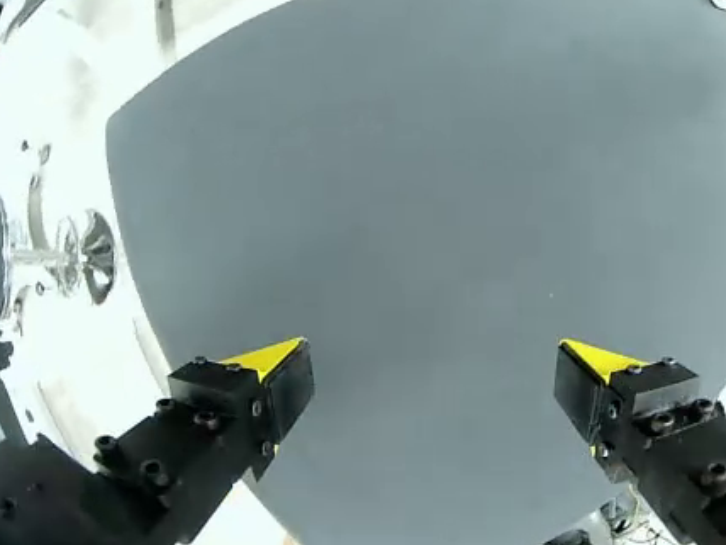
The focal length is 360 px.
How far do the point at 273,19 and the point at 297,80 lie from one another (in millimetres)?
92

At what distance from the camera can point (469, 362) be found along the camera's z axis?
310 millimetres

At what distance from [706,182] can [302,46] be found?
50.5cm

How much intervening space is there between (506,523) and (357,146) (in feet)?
1.423

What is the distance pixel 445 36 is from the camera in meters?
0.300

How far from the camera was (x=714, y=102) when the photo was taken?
0.269 metres

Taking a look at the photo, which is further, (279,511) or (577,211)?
(279,511)

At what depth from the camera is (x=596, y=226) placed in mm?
296

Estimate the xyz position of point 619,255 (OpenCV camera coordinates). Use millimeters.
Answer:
(256, -10, 294)

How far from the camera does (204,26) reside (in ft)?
3.533

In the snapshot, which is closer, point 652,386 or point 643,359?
point 652,386

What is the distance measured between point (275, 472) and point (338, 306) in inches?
7.74

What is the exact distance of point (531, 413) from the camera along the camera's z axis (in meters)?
0.307

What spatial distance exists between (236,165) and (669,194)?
1.521 ft

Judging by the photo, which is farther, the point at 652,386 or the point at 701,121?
the point at 701,121

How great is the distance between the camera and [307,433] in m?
0.324

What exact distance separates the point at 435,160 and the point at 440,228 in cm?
6.2

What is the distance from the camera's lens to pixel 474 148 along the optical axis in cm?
30.3

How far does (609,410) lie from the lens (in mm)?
74

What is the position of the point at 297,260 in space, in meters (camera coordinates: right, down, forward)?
(-0.059, -0.010, 0.318)

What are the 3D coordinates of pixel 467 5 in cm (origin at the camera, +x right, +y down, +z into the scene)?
(10.1, -28.5, 29.6)
